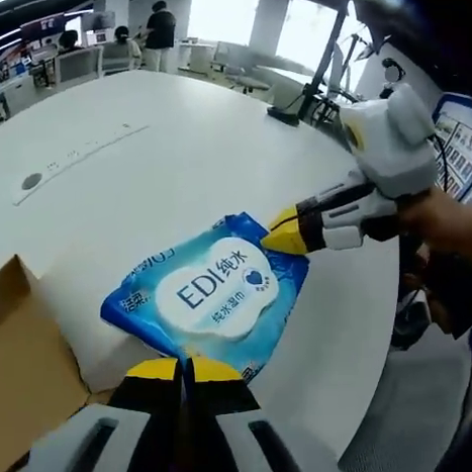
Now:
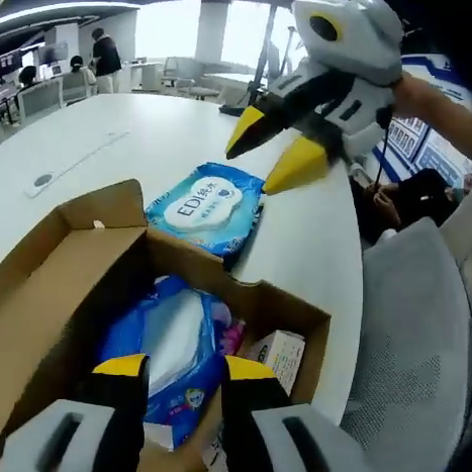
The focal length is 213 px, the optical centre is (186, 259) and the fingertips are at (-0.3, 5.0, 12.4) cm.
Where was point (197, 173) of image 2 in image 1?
[223, 226]
